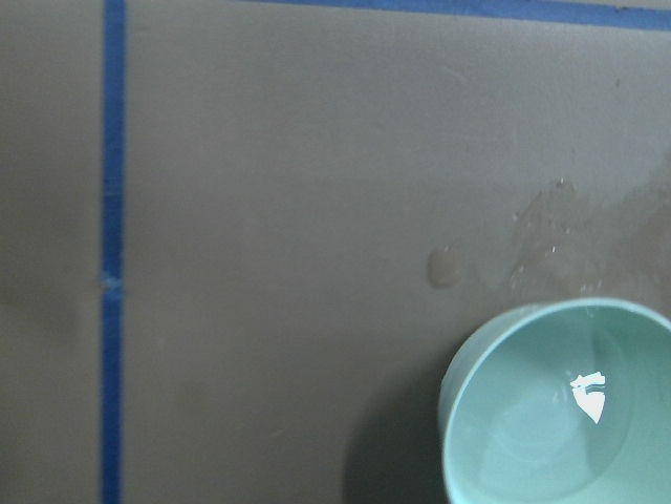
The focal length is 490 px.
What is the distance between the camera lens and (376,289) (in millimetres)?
232

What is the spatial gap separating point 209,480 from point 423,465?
0.104m

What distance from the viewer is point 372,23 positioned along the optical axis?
22.1 centimetres

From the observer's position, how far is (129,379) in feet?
0.738

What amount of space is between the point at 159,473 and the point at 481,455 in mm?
154

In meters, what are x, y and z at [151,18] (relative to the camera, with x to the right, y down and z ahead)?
(-0.081, -0.103, 0.213)

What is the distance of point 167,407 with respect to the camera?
228 mm

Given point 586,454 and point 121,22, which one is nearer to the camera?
point 121,22

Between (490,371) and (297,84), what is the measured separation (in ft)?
0.532

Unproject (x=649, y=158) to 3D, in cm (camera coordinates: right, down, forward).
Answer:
(15.4, -4.7, 23.8)

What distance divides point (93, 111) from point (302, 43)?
97mm

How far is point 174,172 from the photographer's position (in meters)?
0.219

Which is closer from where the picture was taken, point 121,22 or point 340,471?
point 121,22

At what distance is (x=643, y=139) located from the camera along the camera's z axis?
0.237m

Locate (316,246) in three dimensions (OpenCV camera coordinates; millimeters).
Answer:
(-9, -4, 227)

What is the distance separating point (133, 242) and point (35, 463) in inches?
4.44

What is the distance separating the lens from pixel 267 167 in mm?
222

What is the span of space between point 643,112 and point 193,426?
0.263m

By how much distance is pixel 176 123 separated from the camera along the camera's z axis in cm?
21.7

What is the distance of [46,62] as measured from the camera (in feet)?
0.689
